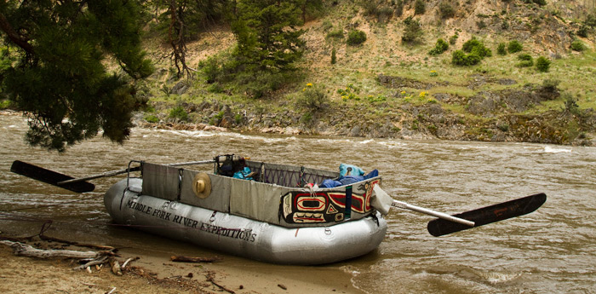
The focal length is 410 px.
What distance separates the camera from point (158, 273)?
22.1ft

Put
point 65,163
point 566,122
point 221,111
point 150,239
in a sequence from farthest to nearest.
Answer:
point 221,111 → point 566,122 → point 65,163 → point 150,239

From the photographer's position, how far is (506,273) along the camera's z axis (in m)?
7.91

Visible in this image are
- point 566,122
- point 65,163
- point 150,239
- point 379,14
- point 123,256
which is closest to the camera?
point 123,256

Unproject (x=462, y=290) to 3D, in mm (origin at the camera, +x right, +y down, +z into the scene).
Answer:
(2828, 2455, 7062)

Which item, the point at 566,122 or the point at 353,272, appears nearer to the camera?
the point at 353,272

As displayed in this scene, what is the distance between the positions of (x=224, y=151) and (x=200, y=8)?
15.9 m

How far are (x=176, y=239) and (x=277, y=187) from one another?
2781 millimetres

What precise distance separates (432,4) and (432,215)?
58916 mm

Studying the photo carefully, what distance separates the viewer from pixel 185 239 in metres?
8.70

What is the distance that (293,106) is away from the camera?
46.3m

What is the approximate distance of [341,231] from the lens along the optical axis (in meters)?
7.71

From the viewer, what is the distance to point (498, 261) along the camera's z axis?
8.57 m

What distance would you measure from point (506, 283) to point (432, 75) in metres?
44.2

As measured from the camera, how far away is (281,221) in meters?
7.77

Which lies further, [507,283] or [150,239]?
[150,239]

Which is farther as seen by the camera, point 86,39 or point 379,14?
point 379,14

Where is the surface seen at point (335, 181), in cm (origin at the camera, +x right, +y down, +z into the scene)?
(78, 72, 871)

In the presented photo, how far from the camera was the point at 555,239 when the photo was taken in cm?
1012

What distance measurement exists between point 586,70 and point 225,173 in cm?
5029

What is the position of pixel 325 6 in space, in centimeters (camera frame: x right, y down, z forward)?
(464, -2356, 6900)

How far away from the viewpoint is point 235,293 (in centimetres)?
614

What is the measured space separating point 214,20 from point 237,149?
16431mm
